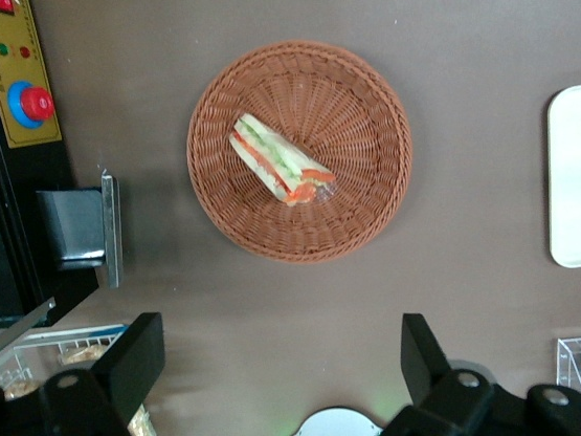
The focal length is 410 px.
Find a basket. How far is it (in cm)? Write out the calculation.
Position in the image: (372, 100)
Edges: (186, 151), (411, 151)
Apparent span = 411 − 186 = 225 px
Real span ≈ 29.2 cm
Distance from the camera = focal length × real span ÷ apparent span = 410 × 29.2 ÷ 225 = 53.2 cm
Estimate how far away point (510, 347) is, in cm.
65.3
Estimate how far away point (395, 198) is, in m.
0.54
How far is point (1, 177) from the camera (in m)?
0.46
